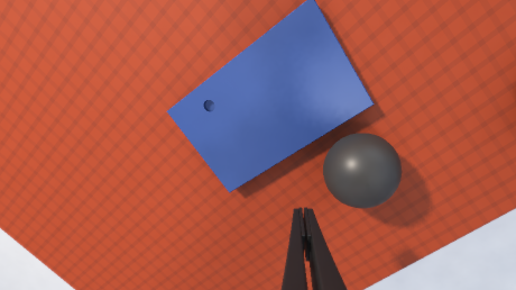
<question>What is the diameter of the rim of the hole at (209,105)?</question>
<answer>0.7 cm.</answer>
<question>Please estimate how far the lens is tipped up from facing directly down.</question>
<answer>19 deg.</answer>
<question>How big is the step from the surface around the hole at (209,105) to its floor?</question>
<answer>0.3 cm.</answer>
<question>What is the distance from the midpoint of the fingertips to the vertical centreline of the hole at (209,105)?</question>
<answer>7.1 cm.</answer>
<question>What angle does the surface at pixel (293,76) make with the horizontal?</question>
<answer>0 deg.</answer>
